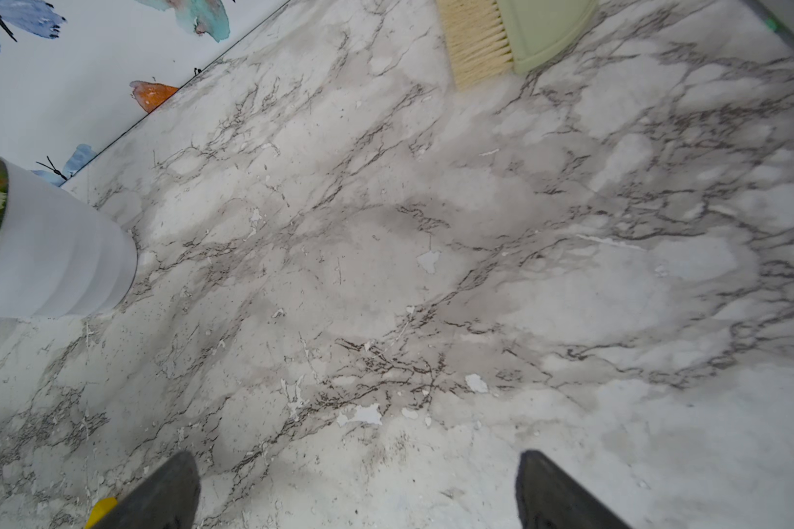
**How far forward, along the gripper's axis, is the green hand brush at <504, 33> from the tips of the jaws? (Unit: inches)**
8.7

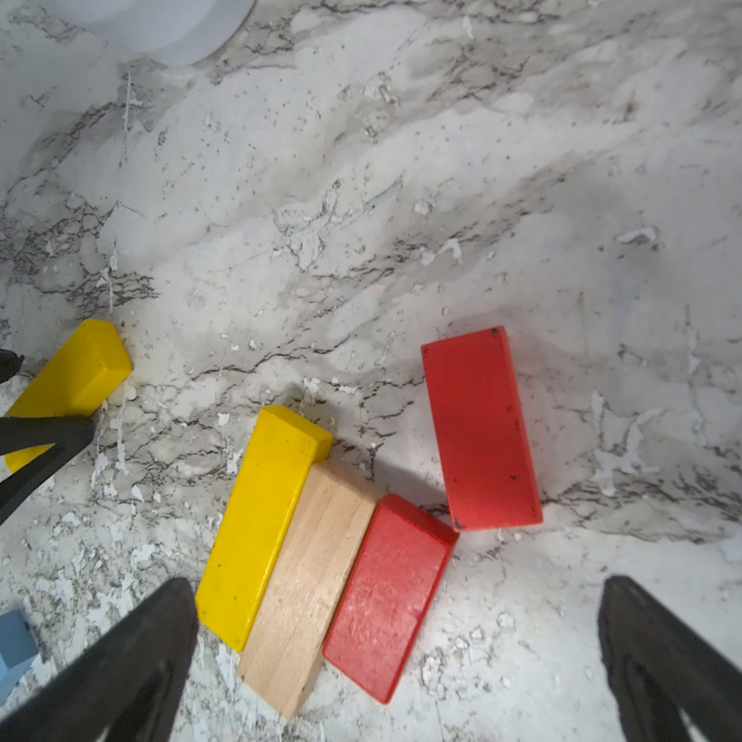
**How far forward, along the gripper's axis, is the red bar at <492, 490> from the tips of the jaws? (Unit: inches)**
1.7

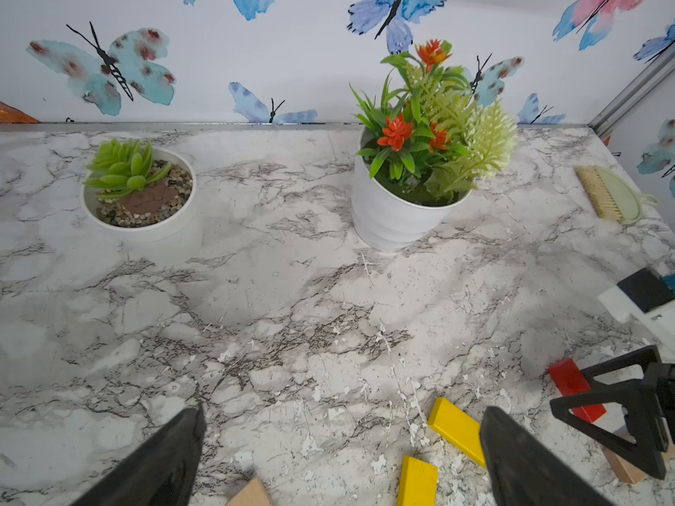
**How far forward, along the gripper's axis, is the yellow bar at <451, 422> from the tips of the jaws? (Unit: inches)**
4.9

